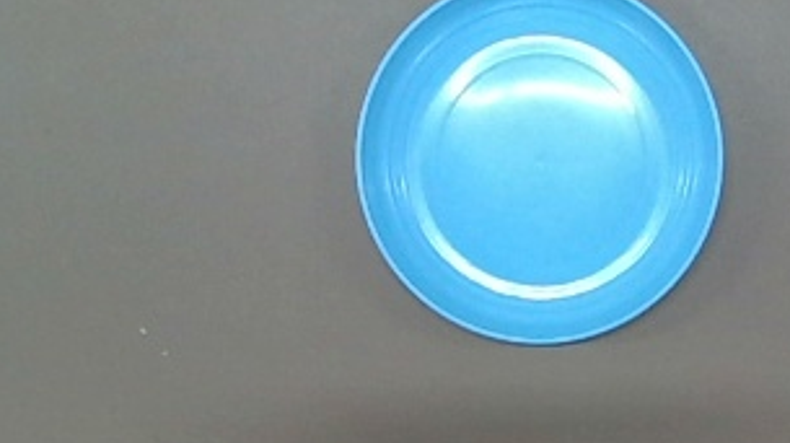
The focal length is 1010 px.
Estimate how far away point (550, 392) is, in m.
0.581
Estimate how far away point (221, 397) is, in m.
0.588
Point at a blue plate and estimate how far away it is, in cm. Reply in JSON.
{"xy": [542, 136], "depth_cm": 55.4}
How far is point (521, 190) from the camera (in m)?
0.558
